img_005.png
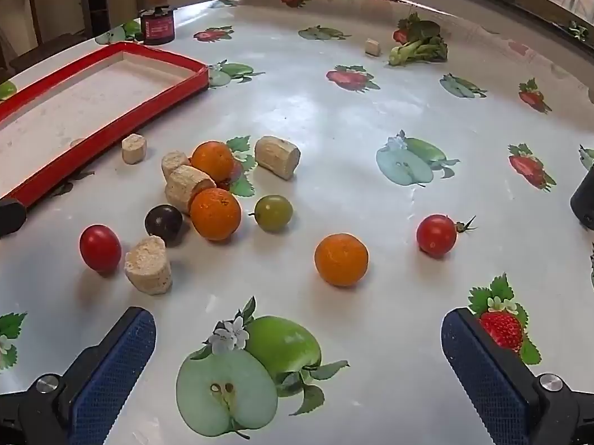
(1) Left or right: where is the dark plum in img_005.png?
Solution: left
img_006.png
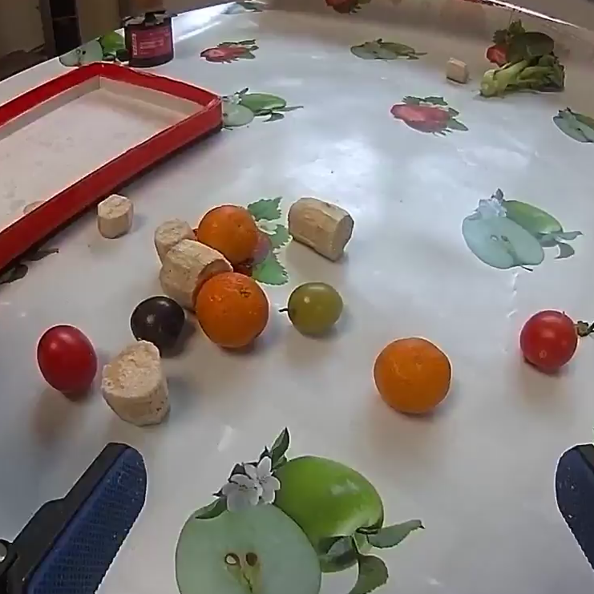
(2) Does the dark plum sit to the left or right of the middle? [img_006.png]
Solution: left
